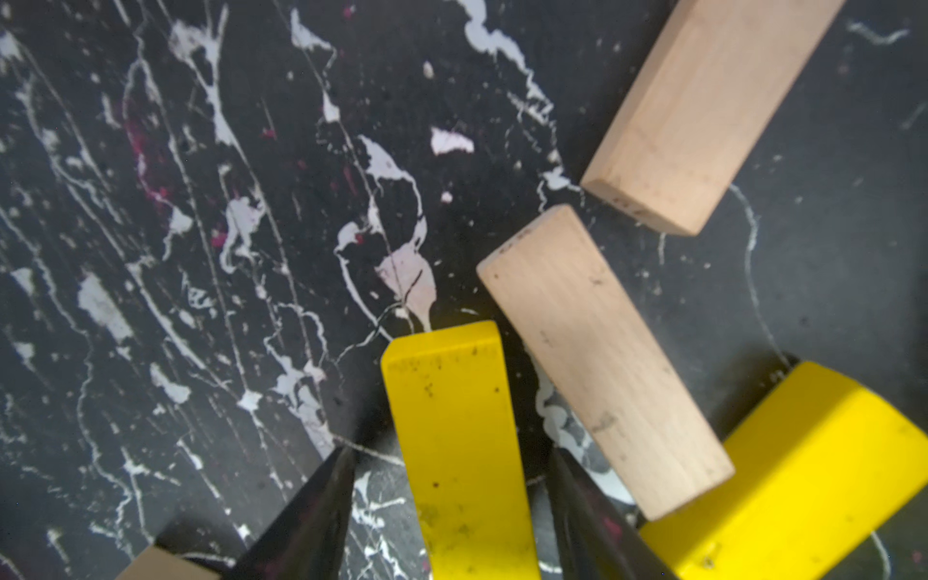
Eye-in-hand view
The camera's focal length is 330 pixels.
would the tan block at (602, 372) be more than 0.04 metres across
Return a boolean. false
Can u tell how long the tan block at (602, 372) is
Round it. about 0.07 metres
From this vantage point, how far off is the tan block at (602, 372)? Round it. about 0.07 metres
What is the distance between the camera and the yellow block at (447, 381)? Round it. about 0.07 metres
